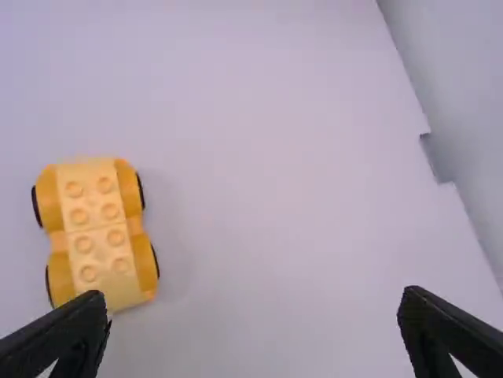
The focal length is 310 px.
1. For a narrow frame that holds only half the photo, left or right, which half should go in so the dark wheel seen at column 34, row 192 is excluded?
Right
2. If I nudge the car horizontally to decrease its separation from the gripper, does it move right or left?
Right
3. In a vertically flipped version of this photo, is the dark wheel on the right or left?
Left
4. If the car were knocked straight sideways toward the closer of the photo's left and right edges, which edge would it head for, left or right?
Left
